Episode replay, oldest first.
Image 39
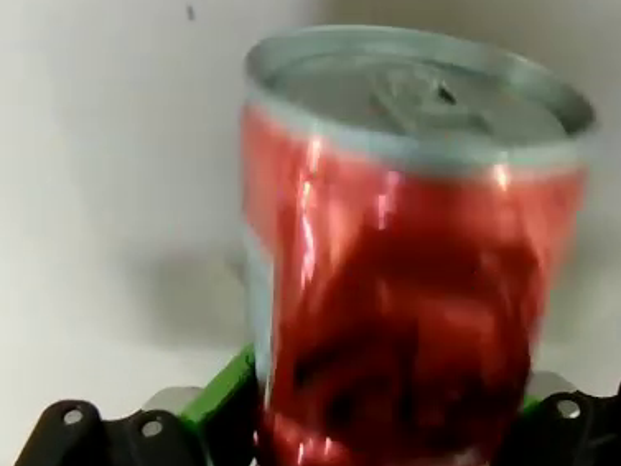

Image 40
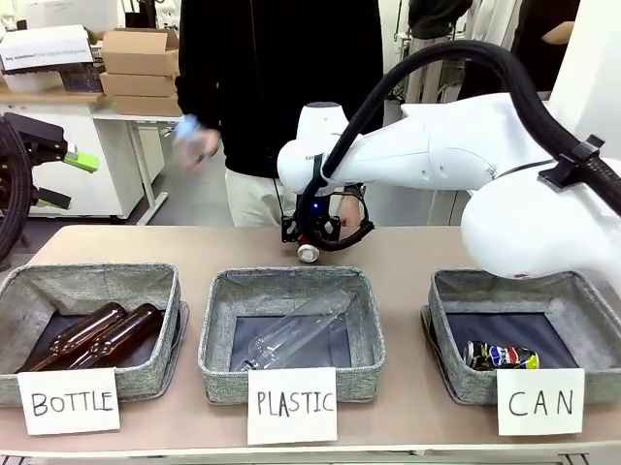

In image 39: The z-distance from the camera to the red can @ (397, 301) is 9.4 centimeters.
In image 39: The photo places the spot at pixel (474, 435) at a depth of 10.4 centimeters.
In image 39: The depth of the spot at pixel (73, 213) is 15.0 centimeters.
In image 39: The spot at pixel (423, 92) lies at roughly 9.8 centimeters from the camera.
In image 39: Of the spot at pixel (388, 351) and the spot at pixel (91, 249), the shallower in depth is the spot at pixel (388, 351).
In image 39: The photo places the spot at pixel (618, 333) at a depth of 14.7 centimeters.
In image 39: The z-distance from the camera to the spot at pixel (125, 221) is 14.9 centimeters.
